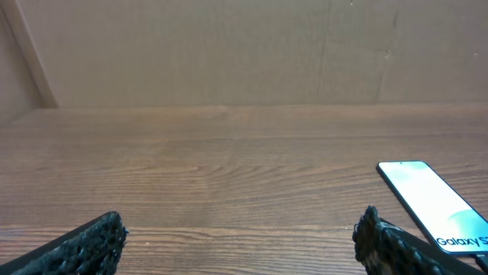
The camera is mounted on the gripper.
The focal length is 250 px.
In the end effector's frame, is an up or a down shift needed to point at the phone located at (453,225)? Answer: down
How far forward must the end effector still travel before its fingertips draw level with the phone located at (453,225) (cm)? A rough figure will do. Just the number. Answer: 14
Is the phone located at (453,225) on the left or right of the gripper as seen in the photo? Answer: right
